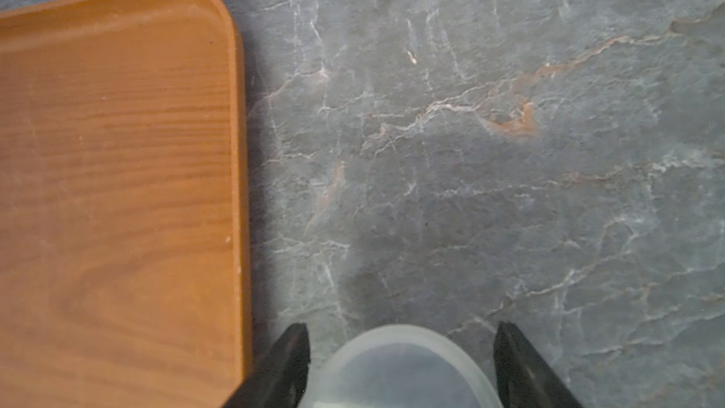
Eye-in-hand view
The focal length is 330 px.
Relative to the jaws, the side-to-side position of the orange wooden tray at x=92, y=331 is 119 mm left.
Seen from the camera, the orange wooden tray lies at a depth of 125 mm.
